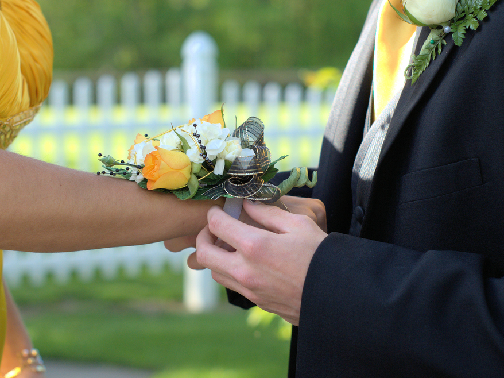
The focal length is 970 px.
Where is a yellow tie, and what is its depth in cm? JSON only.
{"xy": [390, 51], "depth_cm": 107.7}
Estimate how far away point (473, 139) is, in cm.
93.6
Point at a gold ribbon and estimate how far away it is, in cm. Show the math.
Position in the image: (248, 168)
Endpoints: (244, 197), (256, 118)
Span in the image = √((256 − 244)² + (197 − 118)²) = 80 px
Physical span ≈ 8.4 cm
Distance = focal length × physical span ÷ span in the image = 970 × 8.4 ÷ 80 = 101.8 cm
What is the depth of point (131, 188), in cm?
100.4
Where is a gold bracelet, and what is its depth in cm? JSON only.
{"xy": [26, 363], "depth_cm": 125.8}
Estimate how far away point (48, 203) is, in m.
0.95
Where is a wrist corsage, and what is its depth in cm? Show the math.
Position in the image: (207, 162)
Endpoints: (100, 156), (314, 173)
Span in the image = √((314 − 100)² + (173 − 156)²) = 215 px
Physical span ≈ 22.5 cm
Distance = focal length × physical span ÷ span in the image = 970 × 22.5 ÷ 215 = 101.5 cm
